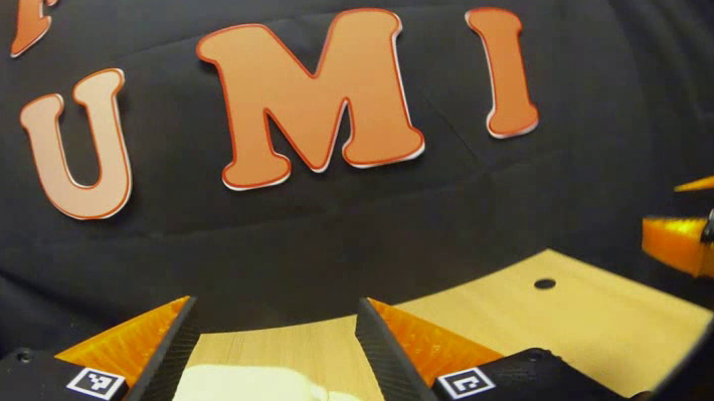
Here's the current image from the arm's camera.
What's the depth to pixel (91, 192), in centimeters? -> 47.4 cm
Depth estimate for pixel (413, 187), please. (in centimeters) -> 66.3 cm
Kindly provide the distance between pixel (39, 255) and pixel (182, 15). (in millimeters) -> 692 mm
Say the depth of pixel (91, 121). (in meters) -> 0.430 m
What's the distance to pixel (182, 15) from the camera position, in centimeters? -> 42.3 cm
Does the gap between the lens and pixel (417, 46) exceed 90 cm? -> no
